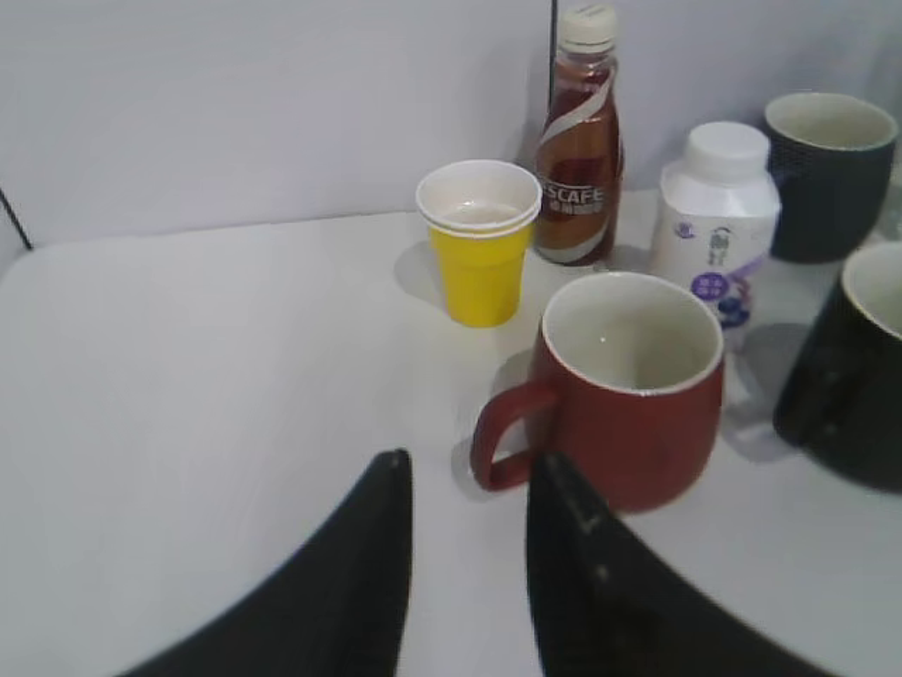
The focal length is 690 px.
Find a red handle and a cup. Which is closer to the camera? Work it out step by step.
Red handle: pixel (524, 401), depth ≈ 29.4 cm
Cup: pixel (477, 205), depth ≈ 42.5 cm
Compare the depths: 29.4 < 42.5
Closer: red handle
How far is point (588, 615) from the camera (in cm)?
7.4
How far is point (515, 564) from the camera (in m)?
0.31
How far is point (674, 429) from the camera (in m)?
0.28
